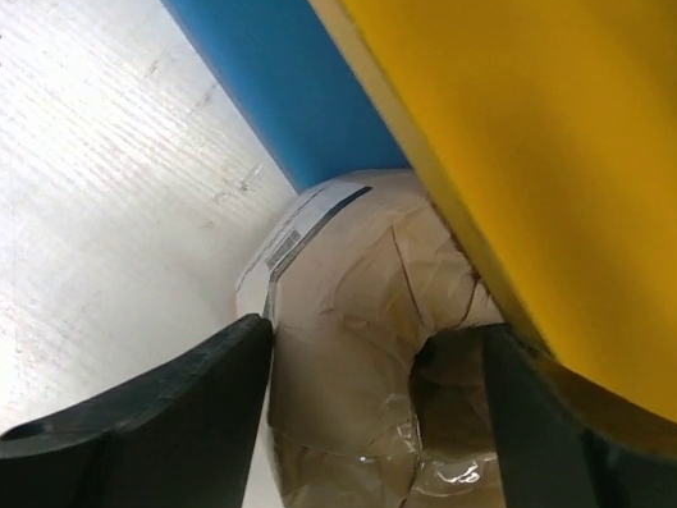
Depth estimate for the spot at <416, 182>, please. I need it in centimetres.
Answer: 13.9 cm.
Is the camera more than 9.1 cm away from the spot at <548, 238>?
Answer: Yep.
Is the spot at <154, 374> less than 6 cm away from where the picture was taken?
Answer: Nope.
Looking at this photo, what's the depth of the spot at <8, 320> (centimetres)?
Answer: 21.9 cm.
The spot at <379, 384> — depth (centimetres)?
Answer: 13.2 cm.
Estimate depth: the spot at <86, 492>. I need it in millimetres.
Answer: 66 mm.
